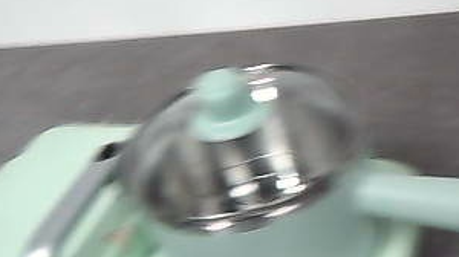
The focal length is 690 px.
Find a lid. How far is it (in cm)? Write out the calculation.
Position in the image: (253, 141)
Edge pixels: (162, 221), (322, 80)
Span in the image = √((322 - 162)² + (221 - 80)²) = 213 px
Physical span ≈ 14.0 cm
Distance = focal length × physical span / span in the image = 690 × 14.0 / 213 = 45.4 cm
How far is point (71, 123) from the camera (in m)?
0.81
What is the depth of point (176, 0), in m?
0.88
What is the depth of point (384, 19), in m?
0.78
